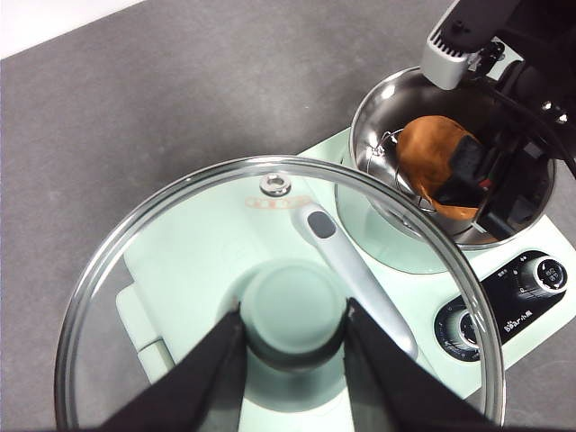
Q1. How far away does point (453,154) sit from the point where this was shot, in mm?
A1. ~309 mm

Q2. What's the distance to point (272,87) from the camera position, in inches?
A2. ~19.4 in

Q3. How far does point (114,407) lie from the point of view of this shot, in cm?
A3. ~36.5 cm

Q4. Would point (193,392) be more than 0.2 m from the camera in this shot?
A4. No

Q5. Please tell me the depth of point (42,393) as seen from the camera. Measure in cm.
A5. ~36.5 cm

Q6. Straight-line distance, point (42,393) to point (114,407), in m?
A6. ~0.066 m

